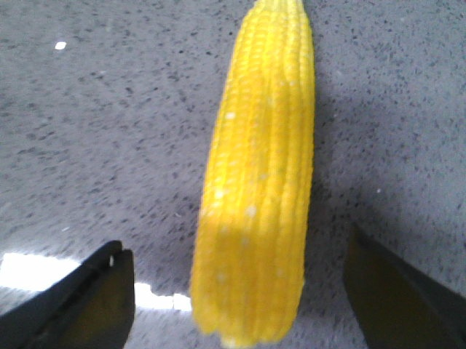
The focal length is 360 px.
Determine the lateral and vertical displacement of the end effector required to align it with the yellow corn cob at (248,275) in the gripper's frame. I need it in centimeters. -> right by 0.4, down by 2.3
the depth at the yellow corn cob? I need it in centimeters. Number only. -> 14.8
